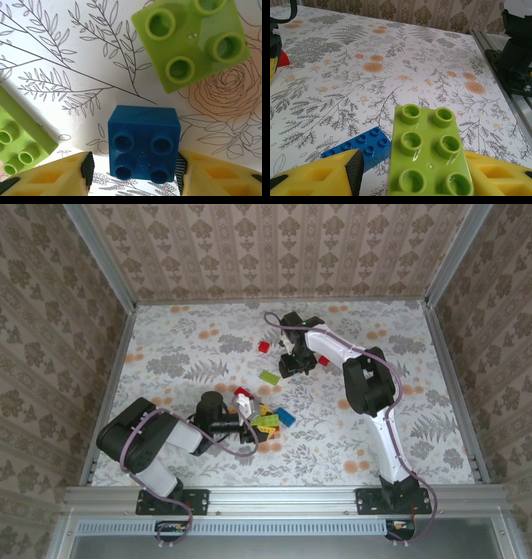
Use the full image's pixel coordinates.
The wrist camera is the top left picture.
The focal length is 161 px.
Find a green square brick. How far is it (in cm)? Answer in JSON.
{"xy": [190, 40], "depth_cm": 5.3}
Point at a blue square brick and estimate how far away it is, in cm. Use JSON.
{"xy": [143, 147], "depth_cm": 7.0}
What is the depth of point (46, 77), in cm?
8.7
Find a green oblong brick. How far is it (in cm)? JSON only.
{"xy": [18, 141], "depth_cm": 9.1}
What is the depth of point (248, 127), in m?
0.082
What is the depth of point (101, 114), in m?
0.090
